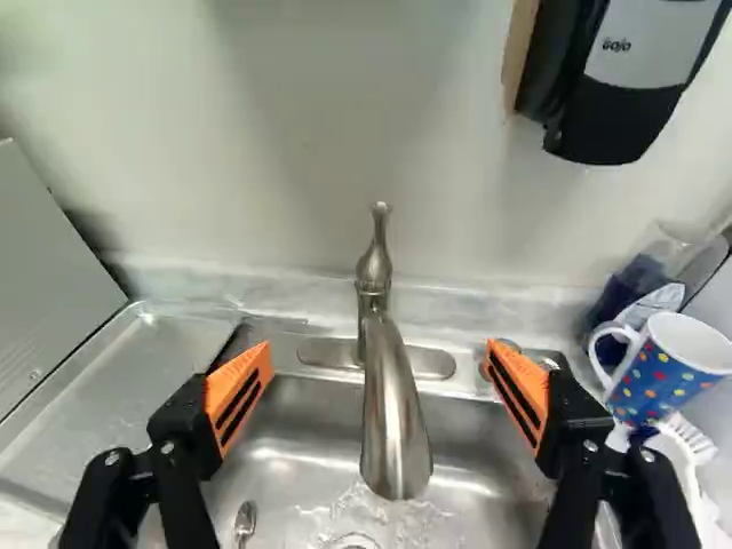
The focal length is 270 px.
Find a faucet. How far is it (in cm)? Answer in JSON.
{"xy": [394, 429], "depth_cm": 18.2}
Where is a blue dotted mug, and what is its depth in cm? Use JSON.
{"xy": [669, 366], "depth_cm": 28.8}
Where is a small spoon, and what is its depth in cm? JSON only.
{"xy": [246, 520], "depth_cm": 44.8}
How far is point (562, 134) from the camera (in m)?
0.236
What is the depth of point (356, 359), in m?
0.441
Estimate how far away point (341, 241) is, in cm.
44.4
